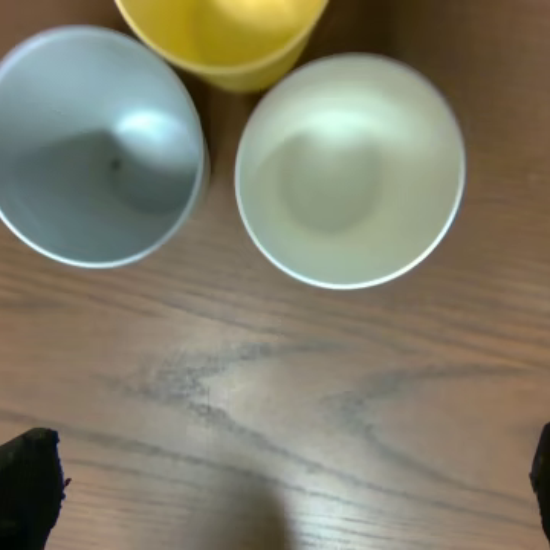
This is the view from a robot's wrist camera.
Toward the white cup seen at column 350, row 155: must the yellow cup seen at column 234, row 40 shift left or right in the frame?

right

In the image, which vertical direction moves the gripper away from the yellow cup seen at column 234, row 40?

down

In which vertical direction, as seen in the image, should the gripper move to get closer to the white cup seen at column 350, row 155?

up

